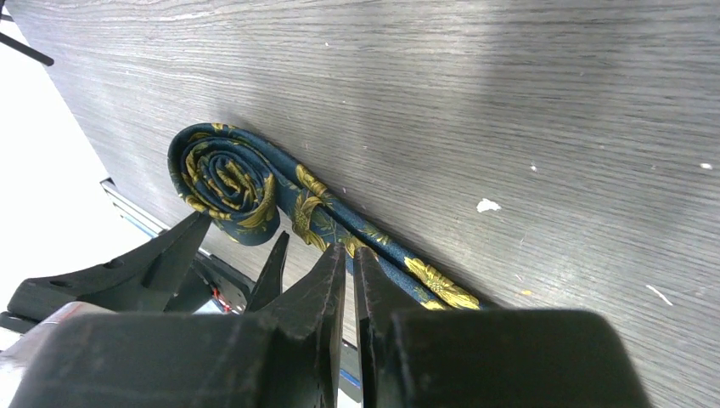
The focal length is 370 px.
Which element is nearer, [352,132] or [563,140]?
[563,140]

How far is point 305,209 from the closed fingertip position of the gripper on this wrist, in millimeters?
70

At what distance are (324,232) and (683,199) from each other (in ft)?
0.524

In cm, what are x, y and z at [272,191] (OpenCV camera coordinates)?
(-5.1, -1.0, 22.5)

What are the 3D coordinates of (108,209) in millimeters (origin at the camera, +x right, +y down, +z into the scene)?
(-443, 2, 652)

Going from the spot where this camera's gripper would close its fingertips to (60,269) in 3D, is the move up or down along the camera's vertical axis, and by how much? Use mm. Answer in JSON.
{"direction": "down", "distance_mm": 85}

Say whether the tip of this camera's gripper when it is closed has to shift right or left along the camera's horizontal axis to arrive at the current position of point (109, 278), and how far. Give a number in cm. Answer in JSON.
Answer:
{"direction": "left", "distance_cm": 10.7}

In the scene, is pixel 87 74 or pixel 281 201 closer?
pixel 281 201

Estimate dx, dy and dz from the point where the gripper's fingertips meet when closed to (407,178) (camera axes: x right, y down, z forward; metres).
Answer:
(0.027, -0.032, 0.023)

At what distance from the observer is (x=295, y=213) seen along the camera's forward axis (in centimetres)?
22.1

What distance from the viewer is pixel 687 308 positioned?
12.2cm

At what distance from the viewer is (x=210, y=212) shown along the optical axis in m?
0.230

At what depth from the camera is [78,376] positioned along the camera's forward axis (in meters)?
0.031

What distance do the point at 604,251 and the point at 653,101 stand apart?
0.180ft

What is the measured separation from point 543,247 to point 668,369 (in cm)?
6.5

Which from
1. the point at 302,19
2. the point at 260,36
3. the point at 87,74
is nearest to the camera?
the point at 302,19

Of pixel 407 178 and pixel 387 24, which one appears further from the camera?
pixel 407 178

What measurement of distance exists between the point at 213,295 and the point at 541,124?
1.497 ft

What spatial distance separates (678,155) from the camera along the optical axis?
10.1cm

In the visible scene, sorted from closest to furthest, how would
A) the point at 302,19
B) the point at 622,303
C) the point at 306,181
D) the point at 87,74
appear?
the point at 622,303 < the point at 302,19 < the point at 306,181 < the point at 87,74

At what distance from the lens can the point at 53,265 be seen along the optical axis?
61.0 centimetres

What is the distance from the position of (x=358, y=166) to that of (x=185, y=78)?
0.497 feet

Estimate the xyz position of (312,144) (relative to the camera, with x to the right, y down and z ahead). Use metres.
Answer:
(-0.024, -0.036, 0.203)

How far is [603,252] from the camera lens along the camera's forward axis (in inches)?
5.13

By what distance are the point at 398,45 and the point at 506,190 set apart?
2.72 inches

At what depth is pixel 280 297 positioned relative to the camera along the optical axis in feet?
0.295

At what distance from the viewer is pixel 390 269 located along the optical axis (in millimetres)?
196
